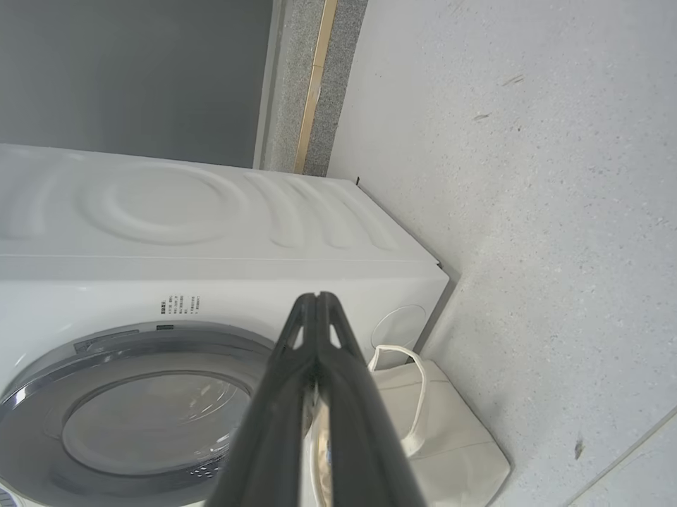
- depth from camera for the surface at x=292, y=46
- approx. 1053 millimeters
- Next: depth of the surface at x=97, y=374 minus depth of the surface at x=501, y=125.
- approx. -133 millimeters
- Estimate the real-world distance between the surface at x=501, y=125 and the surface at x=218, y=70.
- approx. 915 millimeters
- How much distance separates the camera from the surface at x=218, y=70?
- approx. 1081 millimeters
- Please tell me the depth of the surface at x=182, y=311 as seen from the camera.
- approx. 450 millimeters
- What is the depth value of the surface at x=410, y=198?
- approx. 756 millimeters
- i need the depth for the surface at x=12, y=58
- approx. 856 millimeters
